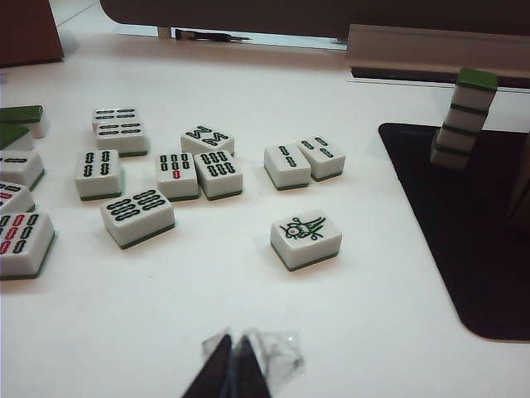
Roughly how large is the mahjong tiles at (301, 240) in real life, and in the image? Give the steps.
True size ~ 4.9 cm
Edges: (274, 249), (338, 228)
Size in pixels = sqrt((338 - 274)**2 + (249 - 228)**2) = 67 px
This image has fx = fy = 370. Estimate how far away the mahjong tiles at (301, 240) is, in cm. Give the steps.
Depth = focal length * true size / size in pixels = 370 * 4.9 / 67 = 27.1 cm
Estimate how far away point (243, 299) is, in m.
0.25
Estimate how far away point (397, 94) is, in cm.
54.2
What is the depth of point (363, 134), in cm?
44.0
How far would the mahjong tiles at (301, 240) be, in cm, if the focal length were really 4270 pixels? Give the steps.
Depth = focal length * true size / size in pixels = 4270 * 4.9 / 67 = 312.3 cm
